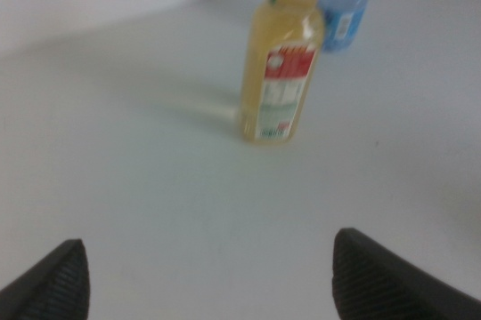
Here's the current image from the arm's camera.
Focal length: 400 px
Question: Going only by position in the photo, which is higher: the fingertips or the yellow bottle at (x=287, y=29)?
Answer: the yellow bottle at (x=287, y=29)

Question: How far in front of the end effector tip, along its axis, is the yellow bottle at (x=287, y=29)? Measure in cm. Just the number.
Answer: 24.4

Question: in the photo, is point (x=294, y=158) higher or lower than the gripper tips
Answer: higher

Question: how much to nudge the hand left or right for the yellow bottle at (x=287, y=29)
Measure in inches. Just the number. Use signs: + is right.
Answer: +2.6

